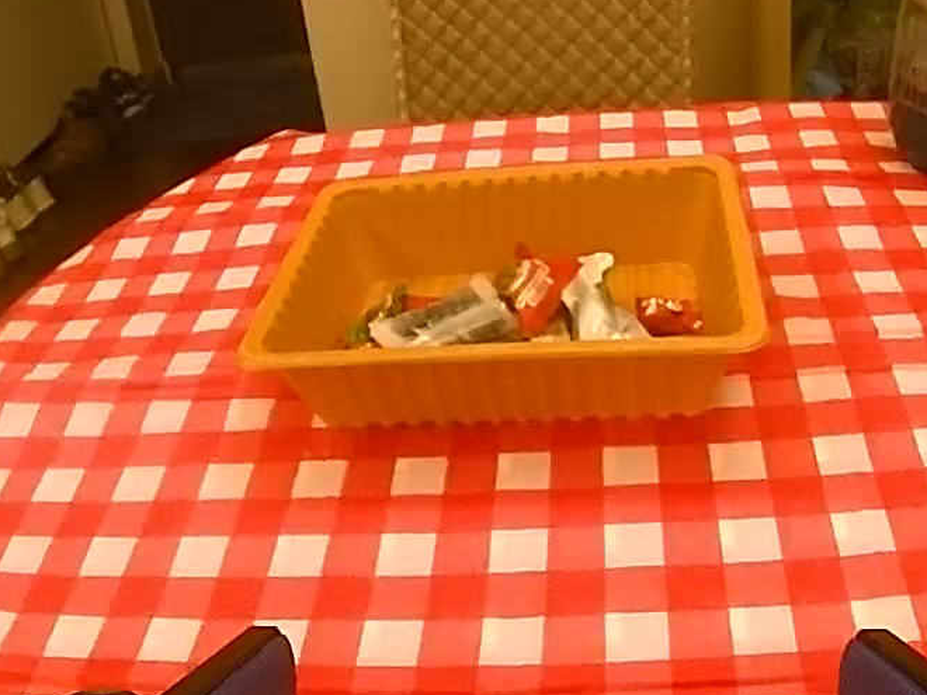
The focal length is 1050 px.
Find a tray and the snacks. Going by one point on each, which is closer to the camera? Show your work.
Tray: pixel (431, 385), depth: about 54.2 cm
Snacks: pixel (523, 301), depth: about 60.9 cm
Depths: 54.2 < 60.9
Closer to the camera: tray
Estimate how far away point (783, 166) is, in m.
0.785
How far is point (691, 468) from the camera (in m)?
0.529
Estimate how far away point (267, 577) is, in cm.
49.1
